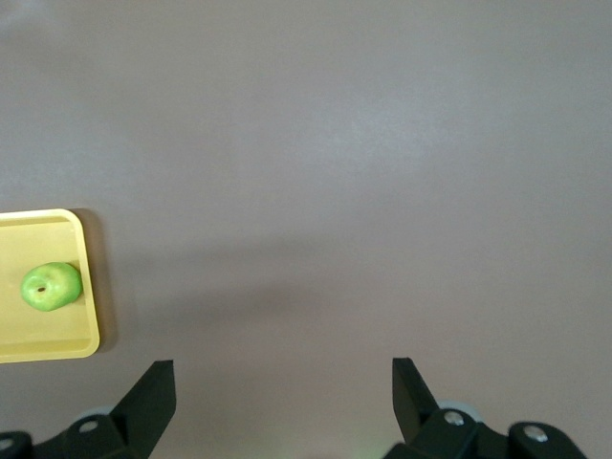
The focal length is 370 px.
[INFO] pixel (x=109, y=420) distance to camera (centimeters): 10.4
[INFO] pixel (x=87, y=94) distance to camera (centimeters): 61.5
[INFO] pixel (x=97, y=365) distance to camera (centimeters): 68.0
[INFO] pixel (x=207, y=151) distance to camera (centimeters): 62.1
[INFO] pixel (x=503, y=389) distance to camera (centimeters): 66.2
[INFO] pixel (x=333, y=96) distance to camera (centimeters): 60.3
